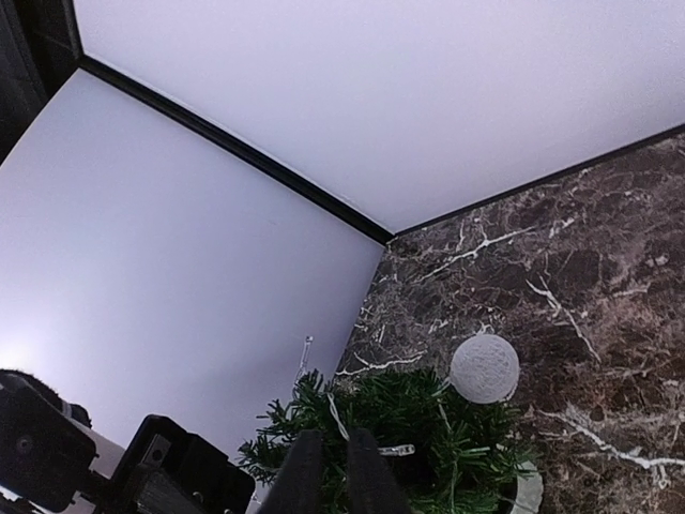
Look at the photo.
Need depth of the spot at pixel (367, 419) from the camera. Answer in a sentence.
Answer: The spot at pixel (367, 419) lies at roughly 20.3 centimeters from the camera.
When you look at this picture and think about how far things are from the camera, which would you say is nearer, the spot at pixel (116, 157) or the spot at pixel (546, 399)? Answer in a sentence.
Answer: In this photo, of the spot at pixel (116, 157) and the spot at pixel (546, 399), the one closer to the camera is the spot at pixel (546, 399).
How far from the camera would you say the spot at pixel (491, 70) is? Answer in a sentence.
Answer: The range from the camera to the spot at pixel (491, 70) is 41.3 centimeters.
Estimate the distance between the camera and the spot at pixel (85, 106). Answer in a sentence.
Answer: Measured from the camera, the spot at pixel (85, 106) is 69.7 centimeters away.
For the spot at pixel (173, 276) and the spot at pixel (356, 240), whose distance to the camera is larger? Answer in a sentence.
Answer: Comparing the spot at pixel (356, 240) and the spot at pixel (173, 276), the more distant object is the spot at pixel (356, 240).
